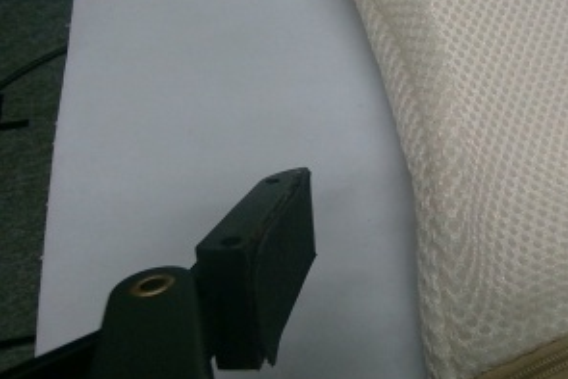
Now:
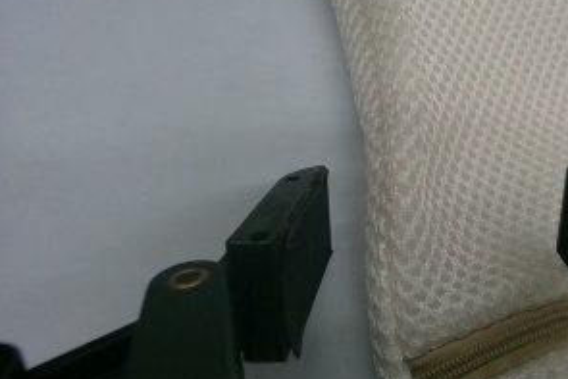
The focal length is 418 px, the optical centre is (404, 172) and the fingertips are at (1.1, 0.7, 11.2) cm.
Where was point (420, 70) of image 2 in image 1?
[459, 118]
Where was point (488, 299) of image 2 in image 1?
[532, 325]
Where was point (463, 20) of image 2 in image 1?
[493, 72]
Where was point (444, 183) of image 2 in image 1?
[485, 220]
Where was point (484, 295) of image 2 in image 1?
[528, 321]
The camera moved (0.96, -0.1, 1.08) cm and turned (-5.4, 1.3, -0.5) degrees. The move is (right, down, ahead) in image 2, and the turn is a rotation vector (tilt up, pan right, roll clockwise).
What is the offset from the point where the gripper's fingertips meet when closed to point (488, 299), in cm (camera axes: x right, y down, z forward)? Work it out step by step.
Same point in image 1: (532, 325)
Lens distortion: small
Corrected for the turn = (532, 325) rotated by (5.4, -1.3, 0.5) degrees = (517, 282)
Shift in x = 517 - 488 = 29 px
Pixels from centre = 517 - 404 = 113 px
Depth = (focal length * move right - pixels from centre * move ahead) / shift = (418 * 0.96 - 113 * 1.08) / 29 = (401.28 - 122.04) / 29 = 279.24 / 29 = 9.6 cm
Right of the camera = (x - centre x) * depth / focal length = (488 - 404) * 9.6 / 418 = 1.9 cm
Down from the camera = (y - centre y) * depth / focal length = (299 - 172) * 9.6 / 418 = 2.9 cm
Offset = (right, down, depth) - fingertips = (1.9, 2.9, 9.6) - (1.1, 0.7, 11.2) = (0.8, 2.2, -1.6) cm
Is that point where the fingertips would close? maybe
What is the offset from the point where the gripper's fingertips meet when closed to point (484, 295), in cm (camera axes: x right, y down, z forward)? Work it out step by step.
Same point in image 1: (528, 321)
Lens distortion: small
Corrected for the turn = (528, 321) rotated by (5.4, -1.3, 0.5) degrees = (513, 278)
Shift in x = 513 - 484 = 29 px
Pixels from centre = 513 - 404 = 109 px
Depth = (focal length * move right - pixels from centre * move ahead) / shift = (418 * 0.96 - 109 * 1.08) / 29 = (401.28 - 117.72) / 29 = 283.56 / 29 = 9.8 cm
Right of the camera = (x - centre x) * depth / focal length = (484 - 404) * 9.8 / 418 = 1.9 cm
Down from the camera = (y - centre y) * depth / focal length = (295 - 172) * 9.8 / 418 = 2.9 cm
Offset = (right, down, depth) - fingertips = (1.9, 2.9, 9.8) - (1.1, 0.7, 11.2) = (0.8, 2.2, -1.4) cm
Is that point where the fingertips would close? maybe
